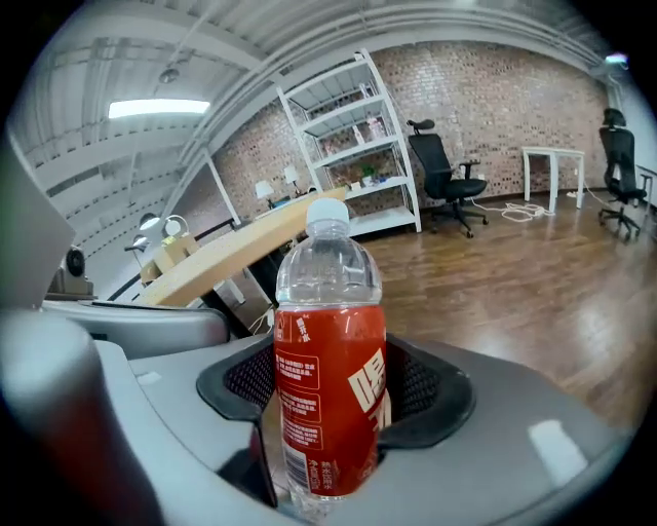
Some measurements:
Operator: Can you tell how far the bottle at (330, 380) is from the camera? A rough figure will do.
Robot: roughly 6 centimeters
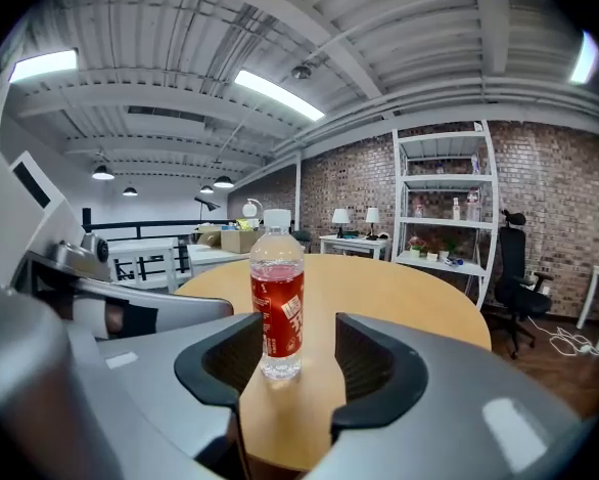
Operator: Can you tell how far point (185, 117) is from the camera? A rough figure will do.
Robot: roughly 199 centimeters
